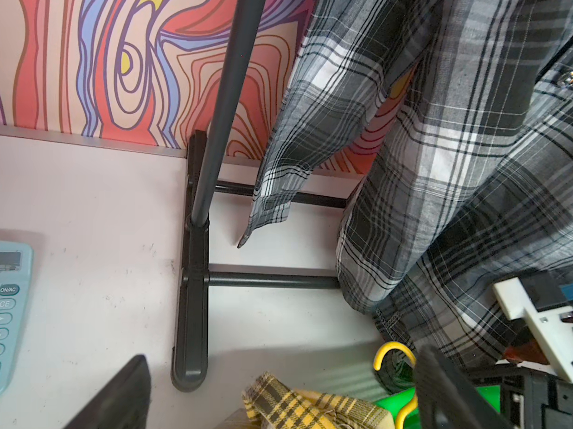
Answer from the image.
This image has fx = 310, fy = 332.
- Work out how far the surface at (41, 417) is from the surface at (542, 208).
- 49.7 cm
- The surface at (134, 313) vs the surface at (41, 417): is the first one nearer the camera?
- no
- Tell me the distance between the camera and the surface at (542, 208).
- 27.9 cm
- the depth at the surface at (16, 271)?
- 33.1 cm
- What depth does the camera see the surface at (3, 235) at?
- 37.4 cm
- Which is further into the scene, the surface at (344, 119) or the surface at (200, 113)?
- the surface at (200, 113)
